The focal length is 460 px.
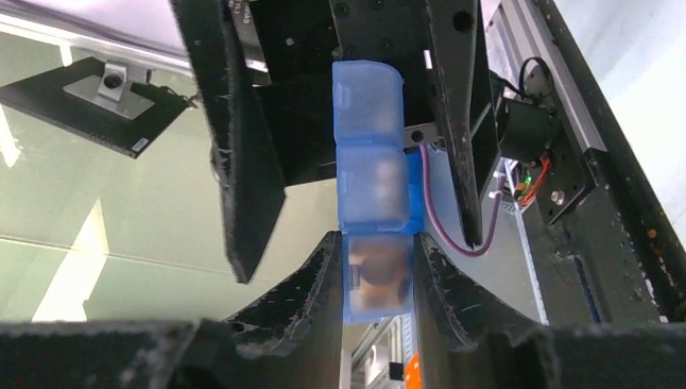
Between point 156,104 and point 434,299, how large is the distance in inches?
35.28

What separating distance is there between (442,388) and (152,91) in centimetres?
93.0

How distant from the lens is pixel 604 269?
0.365 metres

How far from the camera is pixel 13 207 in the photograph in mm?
1577

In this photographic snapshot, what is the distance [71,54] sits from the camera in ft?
2.815

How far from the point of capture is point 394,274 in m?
0.140

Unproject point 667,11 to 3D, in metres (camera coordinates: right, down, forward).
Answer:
(0.272, -0.153, 0.353)

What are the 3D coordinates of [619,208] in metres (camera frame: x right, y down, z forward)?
(0.233, 0.012, 0.363)

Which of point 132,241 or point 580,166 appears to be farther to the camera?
point 132,241

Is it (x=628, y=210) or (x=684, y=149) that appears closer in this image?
(x=684, y=149)

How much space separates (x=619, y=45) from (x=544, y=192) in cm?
15.9

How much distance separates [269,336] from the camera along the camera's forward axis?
70 mm

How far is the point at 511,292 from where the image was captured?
0.500 m

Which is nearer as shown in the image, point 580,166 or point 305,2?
point 305,2

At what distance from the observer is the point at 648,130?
350mm

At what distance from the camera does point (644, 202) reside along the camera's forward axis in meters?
0.355

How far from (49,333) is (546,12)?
25.37 inches

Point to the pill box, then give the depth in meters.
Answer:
(375,173), 0.143 meters
